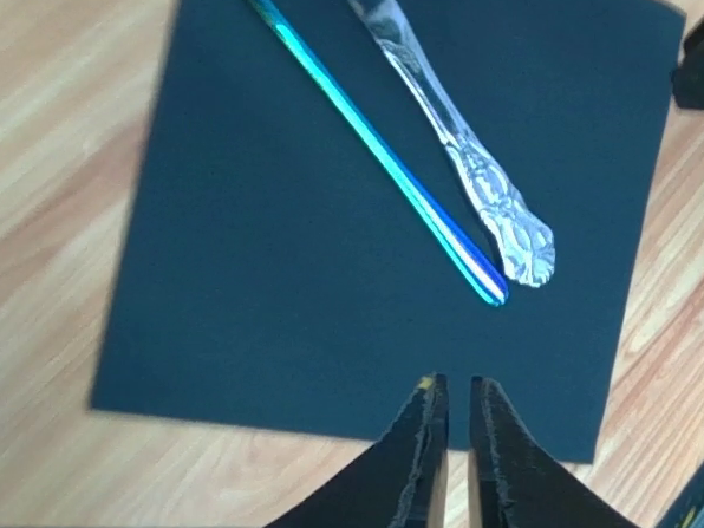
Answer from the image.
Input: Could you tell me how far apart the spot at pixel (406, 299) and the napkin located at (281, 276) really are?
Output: Taking depth into account, the spot at pixel (406, 299) and the napkin located at (281, 276) are 47mm apart.
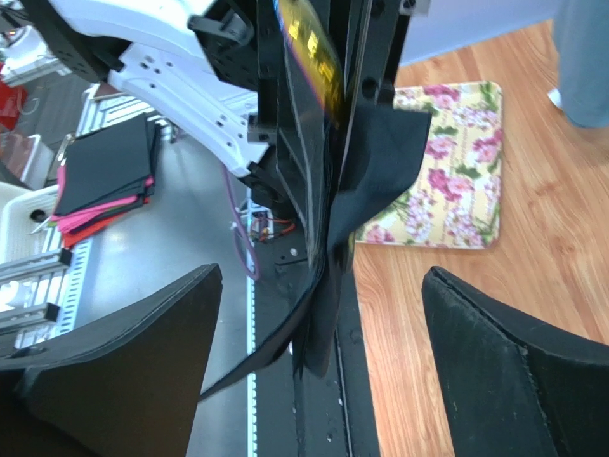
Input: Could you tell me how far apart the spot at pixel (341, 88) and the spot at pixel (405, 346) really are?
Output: Taking depth into account, the spot at pixel (341, 88) and the spot at pixel (405, 346) are 417mm apart.
